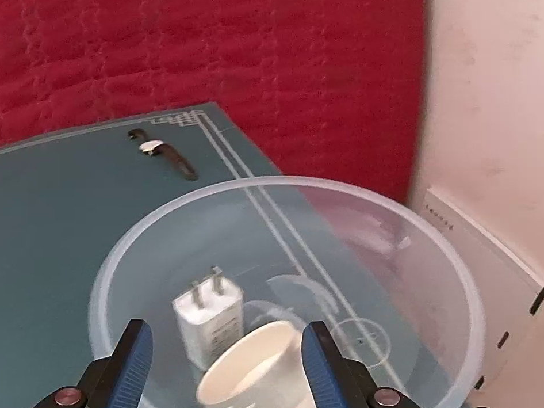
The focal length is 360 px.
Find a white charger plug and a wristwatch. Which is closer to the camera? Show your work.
White charger plug: pixel (210, 317), depth ≈ 15.5 cm
Wristwatch: pixel (161, 151), depth ≈ 40.2 cm
Comparison: 15.5 < 40.2
Closer: white charger plug
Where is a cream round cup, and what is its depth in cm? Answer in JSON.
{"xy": [253, 381], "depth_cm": 13.7}
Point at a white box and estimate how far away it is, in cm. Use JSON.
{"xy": [488, 260], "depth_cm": 59.3}
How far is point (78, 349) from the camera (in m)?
0.196
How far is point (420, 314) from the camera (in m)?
0.200
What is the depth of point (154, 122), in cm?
52.9
